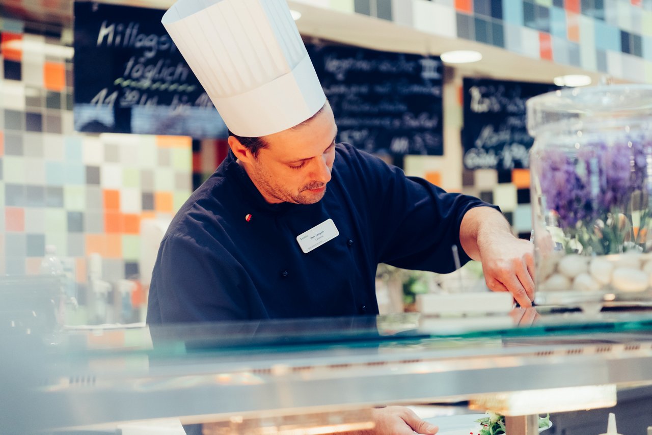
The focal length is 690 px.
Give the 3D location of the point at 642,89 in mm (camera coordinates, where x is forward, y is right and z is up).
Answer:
(754, 348, 141)

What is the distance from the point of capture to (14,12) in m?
3.16

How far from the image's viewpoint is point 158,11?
3299mm

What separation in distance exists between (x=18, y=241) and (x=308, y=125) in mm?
2324

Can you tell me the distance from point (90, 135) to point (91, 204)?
34 cm

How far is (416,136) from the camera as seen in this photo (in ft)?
13.1

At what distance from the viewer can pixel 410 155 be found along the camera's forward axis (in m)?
3.97

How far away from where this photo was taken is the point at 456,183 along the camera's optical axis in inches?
174

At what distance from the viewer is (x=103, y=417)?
508 mm

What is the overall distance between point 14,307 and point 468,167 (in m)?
3.97

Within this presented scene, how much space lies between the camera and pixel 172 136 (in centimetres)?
349

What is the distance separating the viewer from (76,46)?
3137 mm

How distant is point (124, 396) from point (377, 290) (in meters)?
3.06

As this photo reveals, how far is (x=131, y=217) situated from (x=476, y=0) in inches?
90.1

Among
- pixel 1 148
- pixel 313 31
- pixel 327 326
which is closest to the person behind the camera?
pixel 327 326

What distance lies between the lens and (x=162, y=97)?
3.32m

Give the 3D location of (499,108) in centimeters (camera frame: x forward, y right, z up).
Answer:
(437, 111, 70)

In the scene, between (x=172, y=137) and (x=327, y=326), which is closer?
(x=327, y=326)

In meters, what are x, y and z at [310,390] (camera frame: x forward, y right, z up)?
(0.55, -0.01, -0.14)

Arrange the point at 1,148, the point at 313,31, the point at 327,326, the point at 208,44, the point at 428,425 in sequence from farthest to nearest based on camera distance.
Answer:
1. the point at 313,31
2. the point at 1,148
3. the point at 208,44
4. the point at 428,425
5. the point at 327,326

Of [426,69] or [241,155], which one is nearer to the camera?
[241,155]

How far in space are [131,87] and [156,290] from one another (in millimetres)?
2159

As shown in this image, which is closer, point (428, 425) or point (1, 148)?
point (428, 425)
